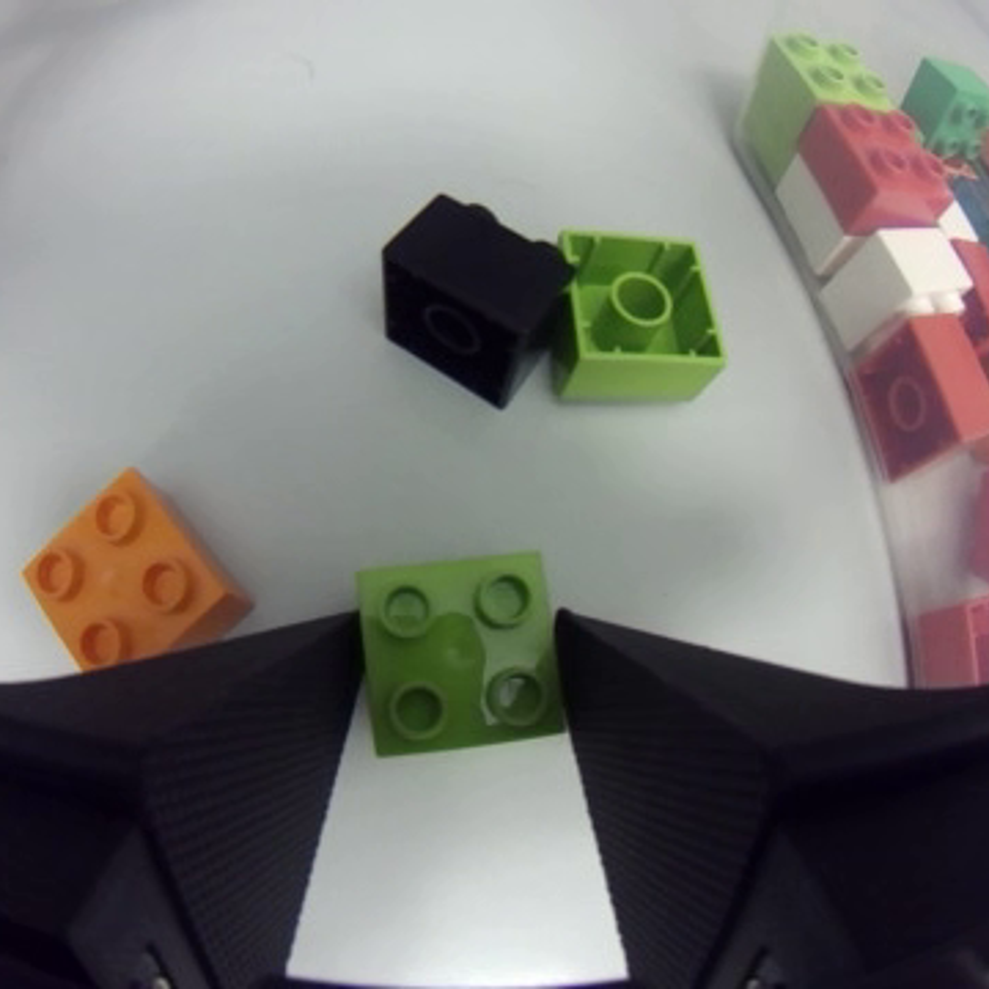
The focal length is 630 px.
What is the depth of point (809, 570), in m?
0.127
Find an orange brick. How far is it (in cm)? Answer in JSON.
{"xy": [141, 600], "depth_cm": 9.4}
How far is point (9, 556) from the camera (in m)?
0.112
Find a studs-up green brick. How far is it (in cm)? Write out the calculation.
Location: (451, 616)
Opposite edges: (367, 664), (550, 643)
Apparent size = √((550 − 367)² + (664 − 643)²) = 184 px
Physical size ≈ 3.6 cm
Depth = focal length × physical size / apparent size = 630 × 3.6 / 184 = 12.3 cm
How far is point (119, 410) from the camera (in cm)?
12.6
